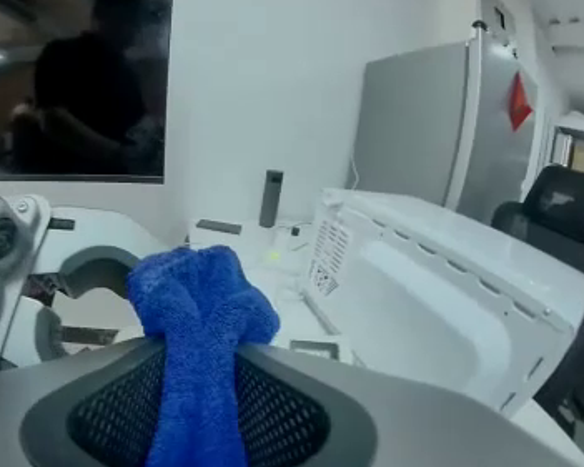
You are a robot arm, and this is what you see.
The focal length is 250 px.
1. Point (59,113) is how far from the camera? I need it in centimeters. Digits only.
27.1
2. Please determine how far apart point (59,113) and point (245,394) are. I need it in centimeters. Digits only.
48.5
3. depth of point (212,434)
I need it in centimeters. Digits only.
8.4
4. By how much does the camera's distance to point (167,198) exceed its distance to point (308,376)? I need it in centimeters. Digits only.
80.6
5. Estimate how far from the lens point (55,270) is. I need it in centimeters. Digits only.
7.6
